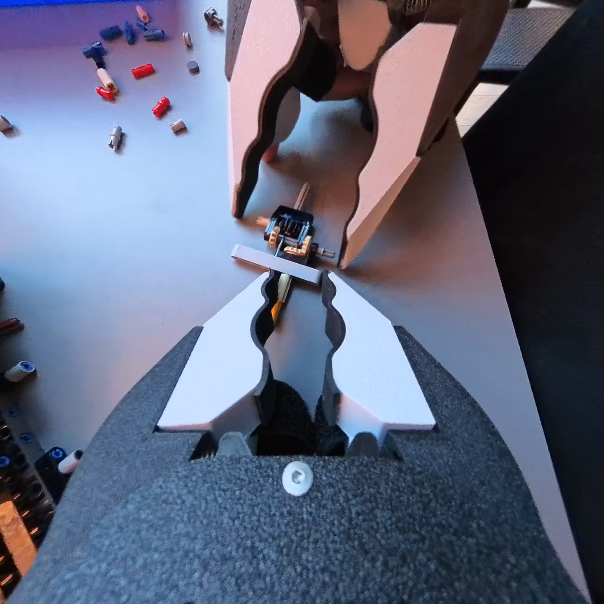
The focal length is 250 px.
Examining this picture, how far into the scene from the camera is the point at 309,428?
0.434 feet

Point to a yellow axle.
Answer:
[277, 310]

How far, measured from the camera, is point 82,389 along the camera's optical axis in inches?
5.35

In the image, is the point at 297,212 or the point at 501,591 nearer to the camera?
the point at 501,591

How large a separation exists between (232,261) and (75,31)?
236 millimetres

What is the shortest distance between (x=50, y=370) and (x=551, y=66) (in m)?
0.309

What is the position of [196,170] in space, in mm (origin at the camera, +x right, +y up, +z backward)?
(-71, 89, -171)

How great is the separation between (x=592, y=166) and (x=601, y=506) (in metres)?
0.155

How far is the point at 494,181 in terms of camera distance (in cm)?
16.2

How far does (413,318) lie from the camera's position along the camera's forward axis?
0.149 meters

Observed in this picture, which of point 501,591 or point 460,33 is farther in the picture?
point 460,33

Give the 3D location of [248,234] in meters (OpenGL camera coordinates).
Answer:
(-0.034, 0.042, -0.160)

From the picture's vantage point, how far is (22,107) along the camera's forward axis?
18.1cm

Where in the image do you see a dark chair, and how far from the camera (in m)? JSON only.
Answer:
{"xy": [539, 294], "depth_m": 0.138}

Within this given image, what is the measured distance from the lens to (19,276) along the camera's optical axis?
150 mm

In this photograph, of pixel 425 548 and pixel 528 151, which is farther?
pixel 528 151

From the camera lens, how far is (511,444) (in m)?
0.133

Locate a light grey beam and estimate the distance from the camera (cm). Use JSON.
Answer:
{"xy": [261, 261], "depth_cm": 15.0}

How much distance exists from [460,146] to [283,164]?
126 millimetres

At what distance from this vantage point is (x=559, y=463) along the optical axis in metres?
0.131
